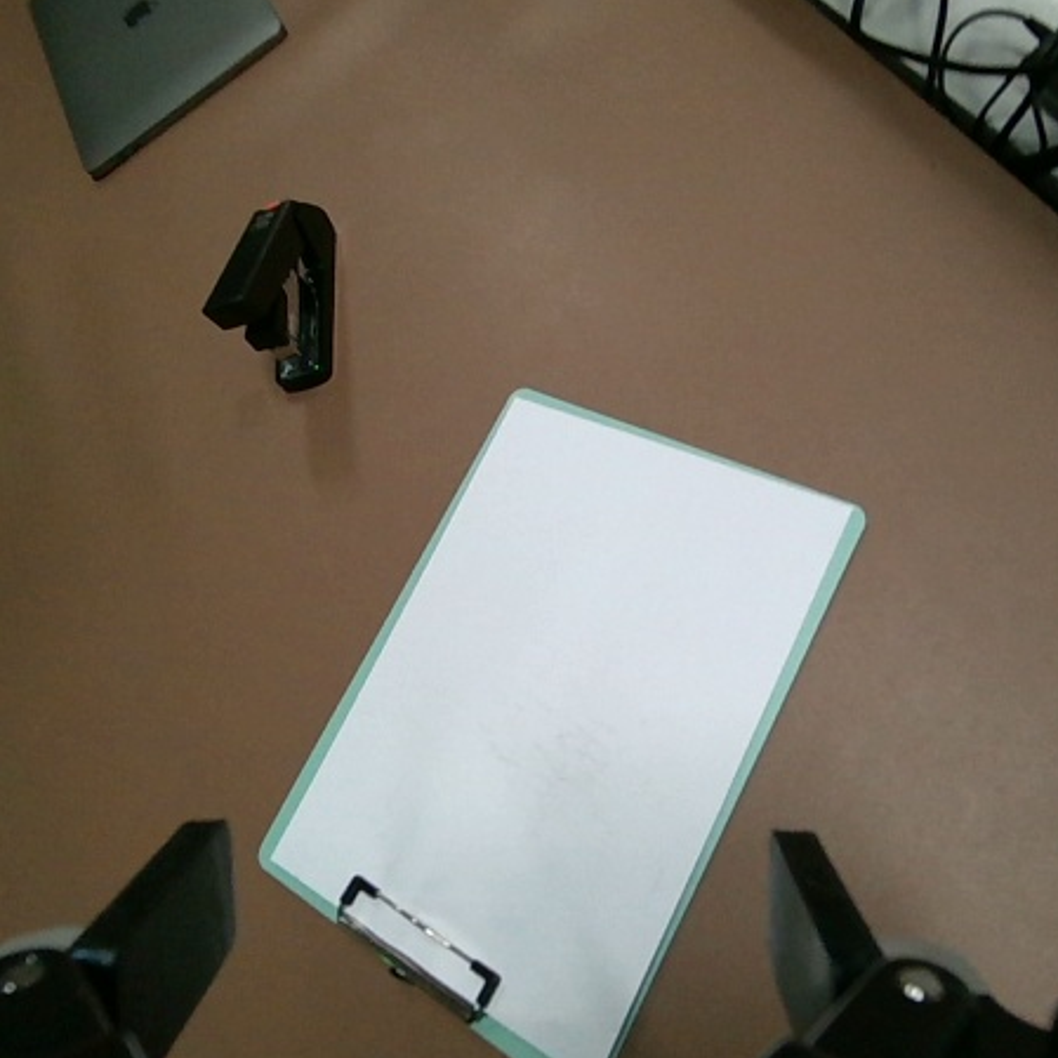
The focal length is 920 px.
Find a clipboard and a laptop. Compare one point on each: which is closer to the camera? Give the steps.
Clipboard: pixel (564, 715), depth ≈ 47.0 cm
Laptop: pixel (156, 43), depth ≈ 81.1 cm
Comparison: 47.0 < 81.1
Closer: clipboard
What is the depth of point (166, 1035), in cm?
12.5
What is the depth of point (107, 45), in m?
0.837
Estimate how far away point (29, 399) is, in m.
0.711
